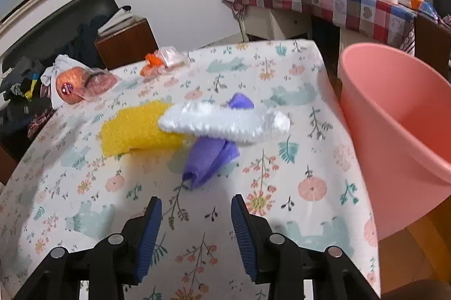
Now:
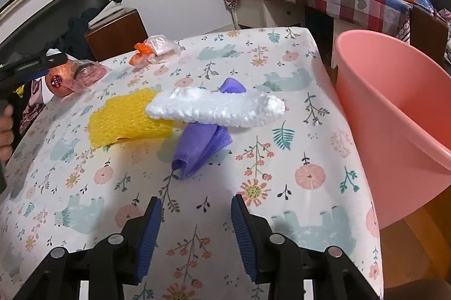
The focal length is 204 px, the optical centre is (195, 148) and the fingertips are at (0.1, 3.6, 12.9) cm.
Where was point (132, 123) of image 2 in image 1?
[144, 134]
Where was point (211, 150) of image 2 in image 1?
[220, 163]
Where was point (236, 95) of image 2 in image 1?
[244, 111]
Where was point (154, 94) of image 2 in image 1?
[165, 107]
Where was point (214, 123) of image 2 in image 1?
[223, 138]
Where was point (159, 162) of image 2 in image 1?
[170, 173]
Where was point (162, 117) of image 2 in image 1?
[174, 130]
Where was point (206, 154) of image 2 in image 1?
[215, 166]
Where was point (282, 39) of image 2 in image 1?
[288, 52]
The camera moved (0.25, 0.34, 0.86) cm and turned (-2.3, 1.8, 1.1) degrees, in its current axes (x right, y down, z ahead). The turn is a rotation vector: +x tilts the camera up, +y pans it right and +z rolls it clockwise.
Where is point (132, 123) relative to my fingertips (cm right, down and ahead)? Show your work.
Match in image 1: (144, 134)
Lens distortion: small
Without the rotation = (144, 134) rotated by (2.3, -1.8, -1.1) degrees = (137, 127)
Disparity in x = 137 − 132 = 5 px, too small to triangulate
Estimated depth ≈ 17.9 cm
Right of the camera ≈ -5.8 cm
Down from the camera ≈ -2.3 cm
Offset = (right, down, depth) − fingertips = (-5.8, -2.3, 17.9) − (0.1, 3.6, 12.9) = (-5.9, -5.9, 5.0) cm
Between the fingers? no
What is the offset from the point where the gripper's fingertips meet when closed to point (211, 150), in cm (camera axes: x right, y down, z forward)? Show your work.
Match in image 1: (220, 163)
Lens distortion: small
Without the rotation = (220, 163) rotated by (2.3, -1.8, -1.1) degrees = (214, 154)
Disparity in y = 154 − 150 = 4 px, too small to triangulate
Estimated depth ≈ 15.1 cm
Right of the camera = (x − centre x) × depth / focal length = (211 − 195) × 15.1 / 204 = 1.2 cm
Down from the camera = (y − centre y) × depth / focal length = (150 − 148) × 15.1 / 204 = 0.1 cm
Offset = (right, down, depth) − fingertips = (1.2, 0.1, 15.1) − (0.1, 3.6, 12.9) = (1.1, -3.5, 2.2) cm
Between the fingers? no
